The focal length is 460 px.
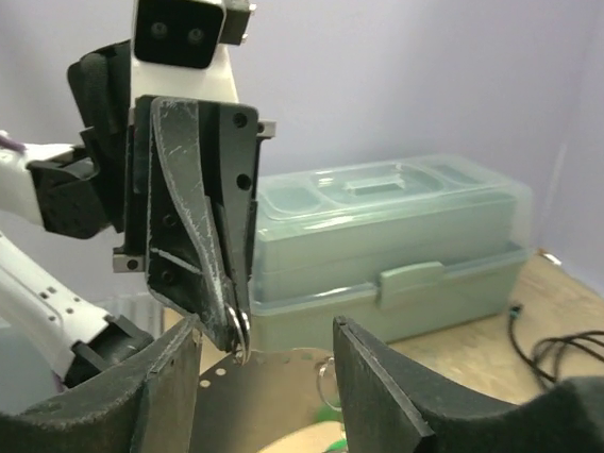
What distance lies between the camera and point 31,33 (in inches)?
22.07

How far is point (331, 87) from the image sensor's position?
711mm

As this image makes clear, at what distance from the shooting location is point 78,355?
42.4cm

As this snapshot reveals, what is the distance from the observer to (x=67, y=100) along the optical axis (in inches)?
23.78

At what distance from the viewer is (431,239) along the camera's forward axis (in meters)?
0.621

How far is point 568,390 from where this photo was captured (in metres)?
0.037

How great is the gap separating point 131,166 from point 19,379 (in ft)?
1.679

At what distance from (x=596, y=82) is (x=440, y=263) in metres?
0.457

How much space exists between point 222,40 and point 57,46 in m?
0.457

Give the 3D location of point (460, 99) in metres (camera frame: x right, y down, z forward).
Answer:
(0.261, -0.210, 0.780)

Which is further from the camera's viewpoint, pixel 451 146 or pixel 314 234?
pixel 451 146

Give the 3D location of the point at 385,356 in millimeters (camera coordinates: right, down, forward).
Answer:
(18, 28, 101)

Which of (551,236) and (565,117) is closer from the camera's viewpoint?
(565,117)

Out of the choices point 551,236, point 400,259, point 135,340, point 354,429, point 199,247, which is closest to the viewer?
point 354,429

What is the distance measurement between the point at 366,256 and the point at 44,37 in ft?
1.628

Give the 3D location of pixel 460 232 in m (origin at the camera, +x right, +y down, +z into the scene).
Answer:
(0.213, 0.008, 0.637)

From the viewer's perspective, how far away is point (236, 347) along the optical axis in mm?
184

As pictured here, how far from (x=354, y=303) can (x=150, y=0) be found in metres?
0.457

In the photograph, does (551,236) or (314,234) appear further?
(551,236)

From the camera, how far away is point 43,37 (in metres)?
0.566

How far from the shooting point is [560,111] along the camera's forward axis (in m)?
0.842

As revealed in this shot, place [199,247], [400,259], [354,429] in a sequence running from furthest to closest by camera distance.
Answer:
[400,259] > [199,247] > [354,429]

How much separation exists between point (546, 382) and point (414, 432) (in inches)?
24.99
